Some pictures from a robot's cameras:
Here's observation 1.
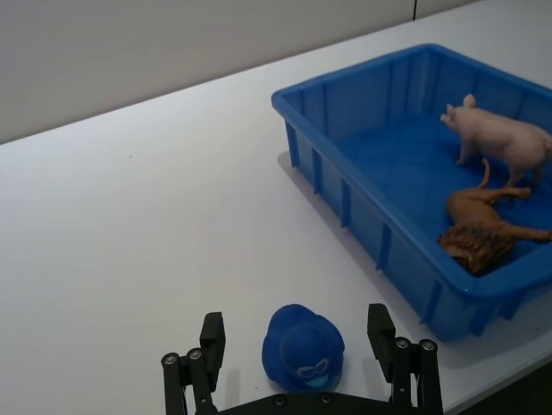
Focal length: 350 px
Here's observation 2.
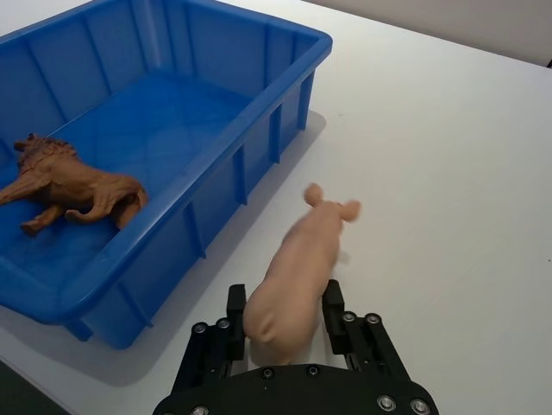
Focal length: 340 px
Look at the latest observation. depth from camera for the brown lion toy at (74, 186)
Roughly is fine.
194 mm
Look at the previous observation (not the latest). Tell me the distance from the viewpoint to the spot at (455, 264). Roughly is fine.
166 mm
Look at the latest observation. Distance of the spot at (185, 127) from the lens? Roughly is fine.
274 mm
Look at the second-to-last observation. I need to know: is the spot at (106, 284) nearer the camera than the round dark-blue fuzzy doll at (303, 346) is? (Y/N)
N
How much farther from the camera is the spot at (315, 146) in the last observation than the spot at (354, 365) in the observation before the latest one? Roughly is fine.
66 mm
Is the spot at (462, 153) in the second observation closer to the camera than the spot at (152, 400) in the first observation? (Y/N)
N
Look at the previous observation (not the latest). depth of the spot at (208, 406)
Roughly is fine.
138 mm
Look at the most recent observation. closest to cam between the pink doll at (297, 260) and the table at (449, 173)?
the pink doll
